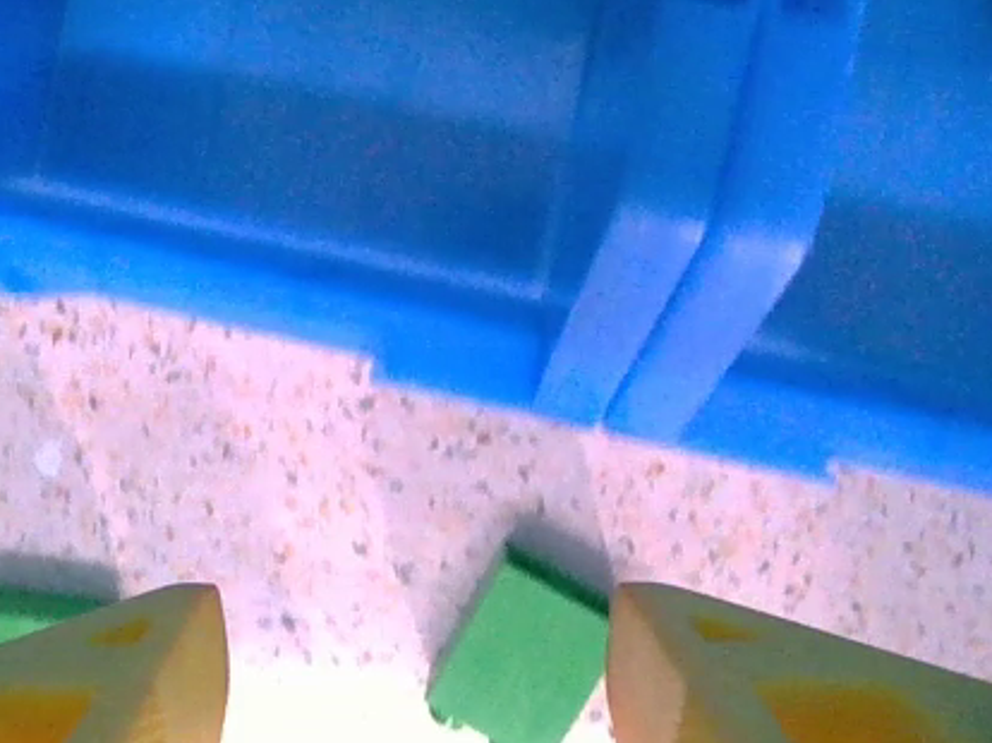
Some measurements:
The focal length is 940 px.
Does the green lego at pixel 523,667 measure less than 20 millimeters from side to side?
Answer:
nope
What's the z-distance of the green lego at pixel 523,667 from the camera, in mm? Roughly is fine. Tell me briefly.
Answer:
Estimated at 209 millimeters.
